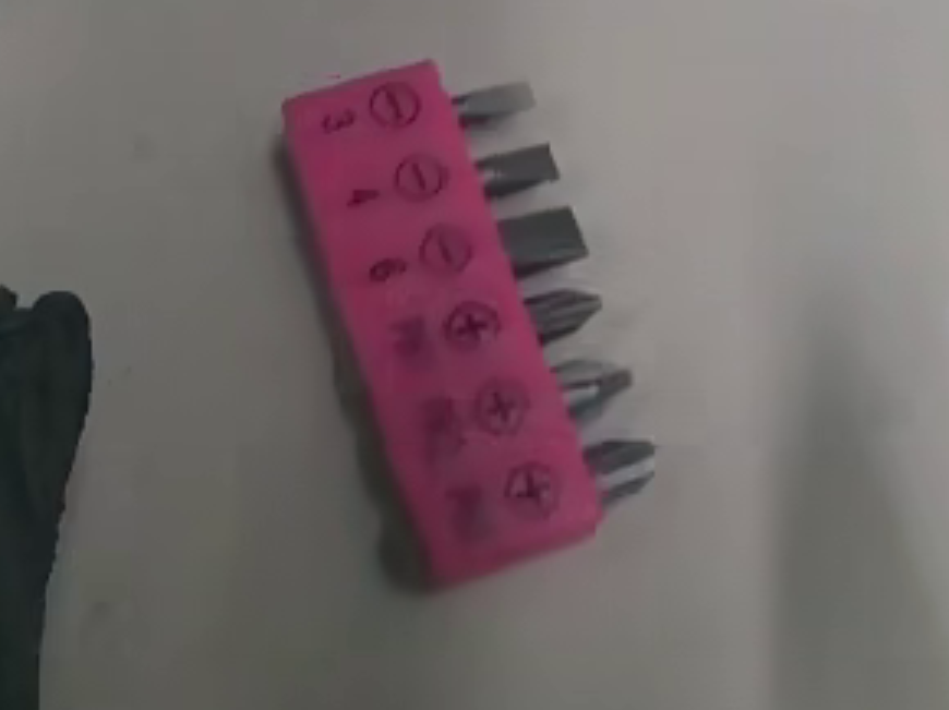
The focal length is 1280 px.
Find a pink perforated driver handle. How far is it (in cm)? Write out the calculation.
Pixel: (479, 436)
Edge pixels: (352, 84), (522, 562)
Apparent size = sqrt((522 - 352)**2 + (562 - 84)**2) = 507 px
Physical size ~ 4.5 cm
Distance from the camera = focal length * physical size / apparent size = 1280 * 4.5 / 507 = 11.4 cm
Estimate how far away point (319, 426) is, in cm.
10.9
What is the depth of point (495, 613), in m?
0.104
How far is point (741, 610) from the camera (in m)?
0.106
